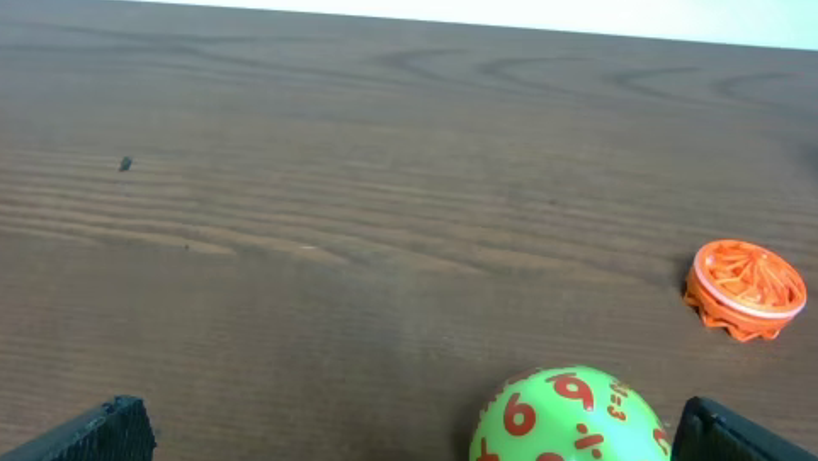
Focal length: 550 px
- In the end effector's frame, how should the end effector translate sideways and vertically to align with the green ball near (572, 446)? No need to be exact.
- 5 cm to the right, 5 cm down
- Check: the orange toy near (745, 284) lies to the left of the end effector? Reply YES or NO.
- NO
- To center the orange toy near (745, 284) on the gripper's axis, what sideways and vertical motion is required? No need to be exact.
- 17 cm to the right, 7 cm down
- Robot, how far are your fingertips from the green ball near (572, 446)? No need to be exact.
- approx. 8 cm
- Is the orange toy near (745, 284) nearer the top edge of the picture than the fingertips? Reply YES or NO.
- YES
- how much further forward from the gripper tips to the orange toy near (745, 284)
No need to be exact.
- approx. 16 cm
